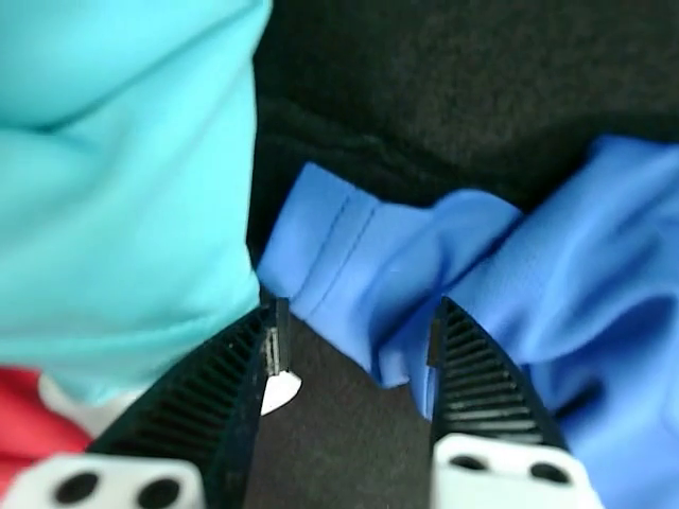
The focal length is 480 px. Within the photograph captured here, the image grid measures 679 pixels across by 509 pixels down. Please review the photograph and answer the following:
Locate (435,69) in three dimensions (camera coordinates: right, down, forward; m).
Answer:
(0.026, -0.049, 0.129)

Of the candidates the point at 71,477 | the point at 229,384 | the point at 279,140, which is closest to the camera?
the point at 71,477

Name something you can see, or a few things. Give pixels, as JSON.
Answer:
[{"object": "teal shirt", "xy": [118, 159]}]

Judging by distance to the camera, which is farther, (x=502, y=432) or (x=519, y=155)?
(x=519, y=155)

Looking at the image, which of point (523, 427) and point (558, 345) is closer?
point (523, 427)

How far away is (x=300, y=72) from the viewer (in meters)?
0.128

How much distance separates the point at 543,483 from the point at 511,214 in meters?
0.085

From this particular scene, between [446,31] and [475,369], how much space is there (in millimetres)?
85

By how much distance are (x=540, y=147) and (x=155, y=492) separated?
0.418ft

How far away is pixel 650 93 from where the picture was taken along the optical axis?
13.3cm

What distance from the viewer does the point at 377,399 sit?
0.175 meters

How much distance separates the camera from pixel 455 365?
10.2 centimetres

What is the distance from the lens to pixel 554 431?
8.5 centimetres

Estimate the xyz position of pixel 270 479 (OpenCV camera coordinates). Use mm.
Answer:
(-27, 90, 191)

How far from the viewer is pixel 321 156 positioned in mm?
138

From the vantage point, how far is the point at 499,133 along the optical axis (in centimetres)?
13.7

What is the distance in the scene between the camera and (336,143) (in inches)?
5.35

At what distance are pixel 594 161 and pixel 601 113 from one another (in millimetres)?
13
